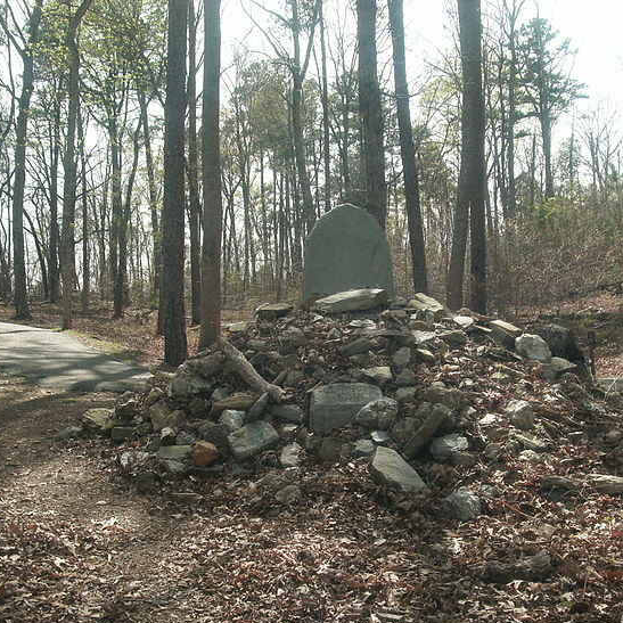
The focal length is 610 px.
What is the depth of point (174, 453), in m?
5.42
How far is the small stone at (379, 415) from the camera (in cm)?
533.2
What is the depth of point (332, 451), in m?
5.15
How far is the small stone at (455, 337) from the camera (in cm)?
661.7
